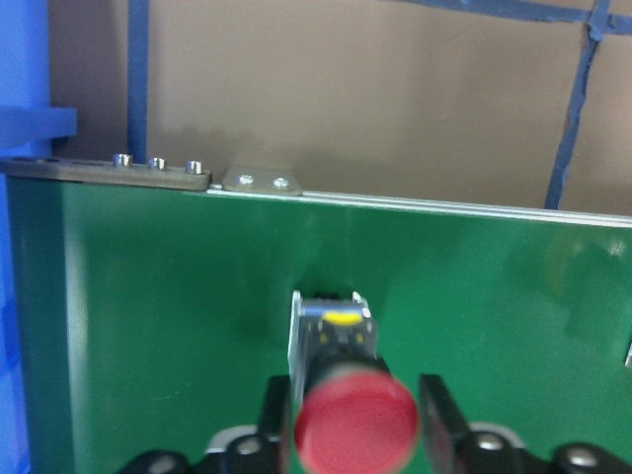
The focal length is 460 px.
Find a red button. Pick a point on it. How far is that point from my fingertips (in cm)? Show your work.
Where the fingertips would meet: at (354, 403), depth ~ 16.0 cm
Red button: at (358, 420), depth ~ 14.4 cm
Forward = object depth - fingertip depth = 14.4 - 16.0 = -1.6 cm
Right of the fingertips ~ 0.0 cm
Down from the fingertips ~ 0.0 cm
Total distance = sqrt(forward**2 + right**2 + down**2) = sqrt((-1.6)**2 + 0.0**2 + 0.0**2) = 1.6 cm
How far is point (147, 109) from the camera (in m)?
0.240
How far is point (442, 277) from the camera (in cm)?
20.8
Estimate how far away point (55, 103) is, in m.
0.233
